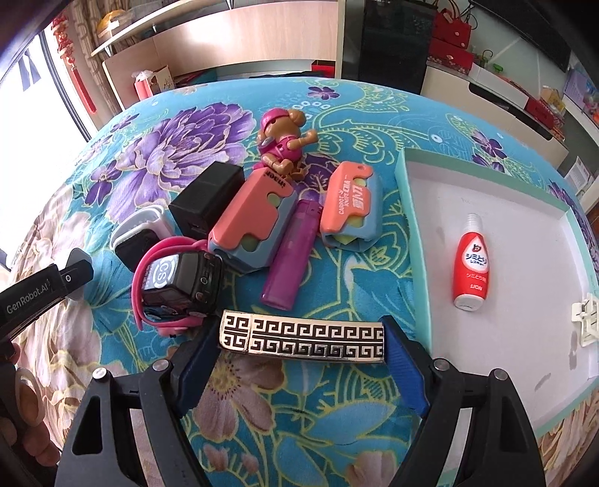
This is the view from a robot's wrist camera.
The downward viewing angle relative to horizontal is 60°.
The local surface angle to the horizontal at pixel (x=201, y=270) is 39°.
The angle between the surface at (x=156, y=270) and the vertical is 70°.
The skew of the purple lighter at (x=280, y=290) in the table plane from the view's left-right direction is 73°.
